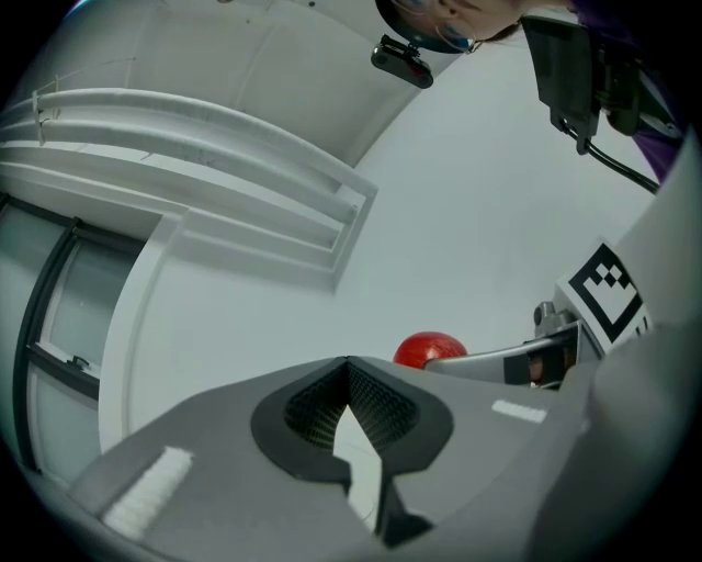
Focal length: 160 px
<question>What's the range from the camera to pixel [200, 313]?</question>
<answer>56.3 cm</answer>
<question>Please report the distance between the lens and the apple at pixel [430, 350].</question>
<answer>13.8 cm</answer>
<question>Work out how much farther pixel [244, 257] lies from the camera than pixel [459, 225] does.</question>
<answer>31.8 cm</answer>
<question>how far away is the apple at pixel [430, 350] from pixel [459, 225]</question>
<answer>52.2 cm</answer>
